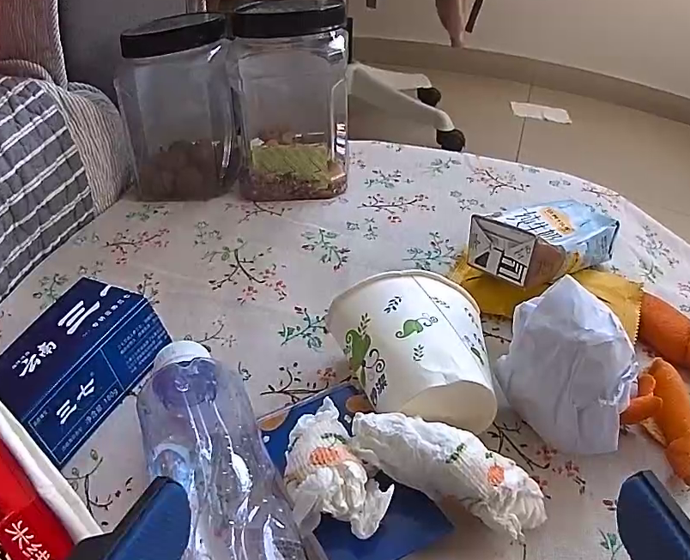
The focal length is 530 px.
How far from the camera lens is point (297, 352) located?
1.000 ft

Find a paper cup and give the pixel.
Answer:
[414, 342]

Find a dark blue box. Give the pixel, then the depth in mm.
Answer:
[88,351], 253 mm

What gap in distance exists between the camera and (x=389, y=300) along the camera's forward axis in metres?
0.26

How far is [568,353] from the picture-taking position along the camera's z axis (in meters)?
0.22

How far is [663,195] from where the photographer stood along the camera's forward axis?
1028mm

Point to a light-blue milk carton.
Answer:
(543, 239)

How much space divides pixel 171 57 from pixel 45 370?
0.868ft

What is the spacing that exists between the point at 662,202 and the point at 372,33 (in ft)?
3.89

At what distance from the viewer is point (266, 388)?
0.931ft

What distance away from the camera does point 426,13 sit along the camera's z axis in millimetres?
1639

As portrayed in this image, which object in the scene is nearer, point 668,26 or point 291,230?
point 291,230

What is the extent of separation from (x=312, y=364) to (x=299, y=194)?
0.632 ft

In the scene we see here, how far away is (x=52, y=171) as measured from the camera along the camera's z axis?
0.38 meters

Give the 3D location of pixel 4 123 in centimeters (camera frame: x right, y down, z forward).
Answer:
(-27.4, -13.1, 34.7)

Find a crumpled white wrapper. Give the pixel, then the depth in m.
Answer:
(569, 368), 0.220 m

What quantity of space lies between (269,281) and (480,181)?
0.22 m

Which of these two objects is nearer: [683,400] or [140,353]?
[683,400]

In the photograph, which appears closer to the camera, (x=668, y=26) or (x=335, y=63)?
(x=335, y=63)

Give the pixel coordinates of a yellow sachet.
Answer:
[595, 291]

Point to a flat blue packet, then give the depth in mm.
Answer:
(385, 536), 194 mm

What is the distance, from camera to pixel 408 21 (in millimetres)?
1678

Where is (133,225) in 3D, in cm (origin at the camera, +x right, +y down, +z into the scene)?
(-17.9, -4.8, 42.2)
